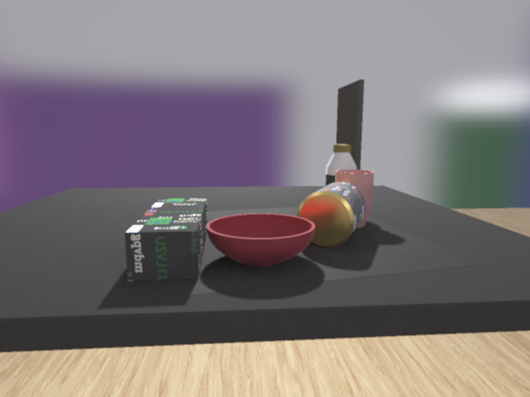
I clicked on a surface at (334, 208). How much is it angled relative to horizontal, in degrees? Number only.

90

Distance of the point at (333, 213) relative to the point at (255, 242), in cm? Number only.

13.6

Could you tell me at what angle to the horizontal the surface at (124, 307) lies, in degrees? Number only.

0

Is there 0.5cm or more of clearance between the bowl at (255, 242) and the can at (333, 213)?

yes

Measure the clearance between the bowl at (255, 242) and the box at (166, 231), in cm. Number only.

0.6

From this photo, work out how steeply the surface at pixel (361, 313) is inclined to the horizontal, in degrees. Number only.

90

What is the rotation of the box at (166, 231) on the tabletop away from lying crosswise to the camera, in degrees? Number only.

84

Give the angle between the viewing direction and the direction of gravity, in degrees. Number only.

80

